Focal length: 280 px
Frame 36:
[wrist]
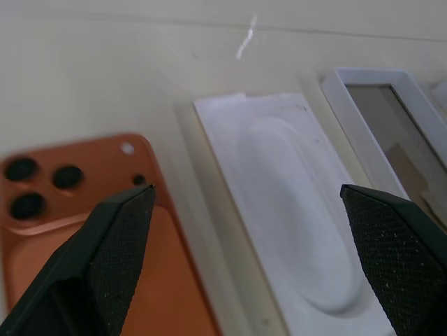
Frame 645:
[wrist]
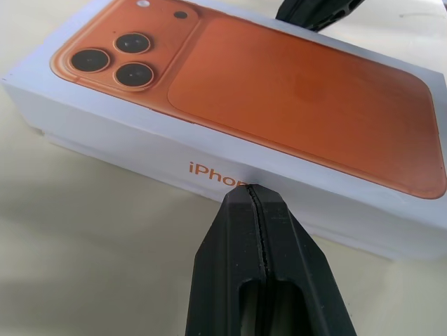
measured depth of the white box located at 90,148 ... 4.5 inches
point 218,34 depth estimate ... 4.8 inches
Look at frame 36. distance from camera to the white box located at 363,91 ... 10.7 inches
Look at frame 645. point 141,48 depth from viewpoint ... 4.3 inches
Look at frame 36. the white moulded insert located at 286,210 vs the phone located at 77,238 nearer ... The phone
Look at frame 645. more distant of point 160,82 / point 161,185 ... Point 161,185
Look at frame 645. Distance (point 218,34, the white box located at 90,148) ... 2.9 inches
